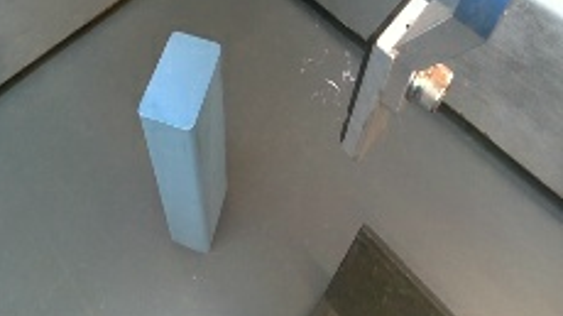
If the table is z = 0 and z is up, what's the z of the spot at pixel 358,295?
Its height is 19 mm.
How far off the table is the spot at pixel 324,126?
It's 0 mm up.
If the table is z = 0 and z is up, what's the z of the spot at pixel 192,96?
It's 100 mm up.
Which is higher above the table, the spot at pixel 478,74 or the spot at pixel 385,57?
The spot at pixel 385,57 is higher.
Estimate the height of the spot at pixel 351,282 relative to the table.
It's 20 mm up.
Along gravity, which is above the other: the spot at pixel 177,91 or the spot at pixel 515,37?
The spot at pixel 177,91 is higher.
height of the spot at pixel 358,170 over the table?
Its height is 0 mm.
